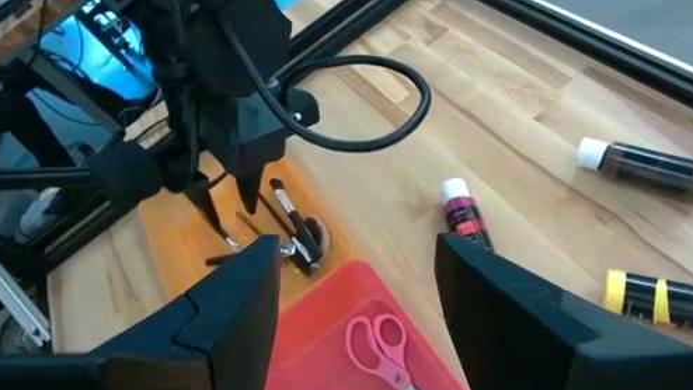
Prompt: Would you say the spot at (334, 328) lies more than 40in from where the camera is?
Options: Yes | No
Response: No

Prompt: What is the depth value of the spot at (191, 32)?
Options: 9.5in | 3.6in | 5.8in | 15.5in
Response: 9.5in

Prompt: How far is the spot at (382, 324) from the spot at (622, 90)?
Options: 24.2in | 13.3in
Response: 13.3in

